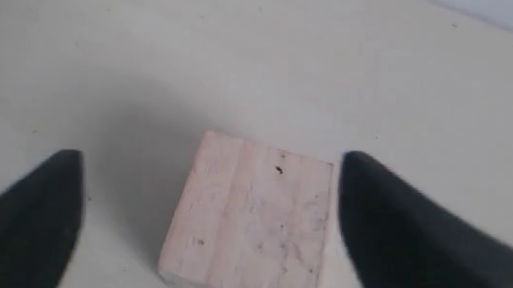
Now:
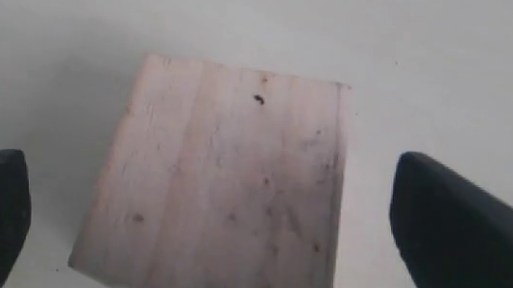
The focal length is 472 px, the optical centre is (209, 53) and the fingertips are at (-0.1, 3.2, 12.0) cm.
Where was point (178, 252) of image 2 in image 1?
[225, 265]
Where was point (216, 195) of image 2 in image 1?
[249, 232]
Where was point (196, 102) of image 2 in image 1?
[238, 167]
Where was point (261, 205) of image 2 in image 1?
[278, 241]
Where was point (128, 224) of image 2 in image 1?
[194, 245]
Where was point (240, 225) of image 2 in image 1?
[264, 252]
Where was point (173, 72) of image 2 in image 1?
[222, 144]
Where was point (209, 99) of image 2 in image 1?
[247, 166]
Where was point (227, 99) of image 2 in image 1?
[258, 167]
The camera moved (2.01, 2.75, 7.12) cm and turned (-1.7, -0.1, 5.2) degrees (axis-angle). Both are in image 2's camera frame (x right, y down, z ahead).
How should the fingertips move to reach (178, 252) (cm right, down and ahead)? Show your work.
Match in image 1: (225, 265)
Lens distortion: small
Without the rotation = (225, 265) rotated by (1.7, 0.1, -5.2) degrees = (244, 246)
Disparity in x = 244 - 178 = 66 px
Pixels from centre = 244 - 209 = 35 px
Depth = (focal length × move right - pixels from centre × move ahead) / disparity = (472 × 2.01 - 35 × 7.12) / 66 = (948.72 - 249.2) / 66 = 699.52 / 66 = 10.6 cm
Right of the camera = (x - centre x) × depth / focal length = (178 - 209) × 10.6 / 472 = -0.7 cm
Down from the camera = (y - centre y) × depth / focal length = (252 - 53) × 10.6 / 472 = 4.5 cm
Offset = (right, down, depth) - fingertips = (-0.7, 4.5, 10.6) - (-0.1, 3.2, 12.0) = (-0.6, 1.3, -1.4) cm
Between the fingers? yes
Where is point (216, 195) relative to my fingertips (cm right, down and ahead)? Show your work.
Match in image 1: (249, 232)
Lens distortion: small
Without the rotation = (249, 232) rotated by (1.7, 0.1, -5.2) degrees = (265, 212)
Disparity in x = 265 - 216 = 49 px
Pixels from centre = 265 - 209 = 56 px
Depth = (focal length × move right - pixels from centre × move ahead) / disparity = (472 × 2.01 - 56 × 7.12) / 49 = (948.72 - 398.72) / 49 = 550 / 49 = 11.2 cm
Right of the camera = (x - centre x) × depth / focal length = (216 - 209) × 11.2 / 472 = 0.2 cm
Down from the camera = (y - centre y) × depth / focal length = (195 - 53) × 11.2 / 472 = 3.4 cm
Offset = (right, down, depth) - fingertips = (0.2, 3.4, 11.2) - (-0.1, 3.2, 12.0) = (0.3, 0.2, -0.8) cm
Between the fingers? yes
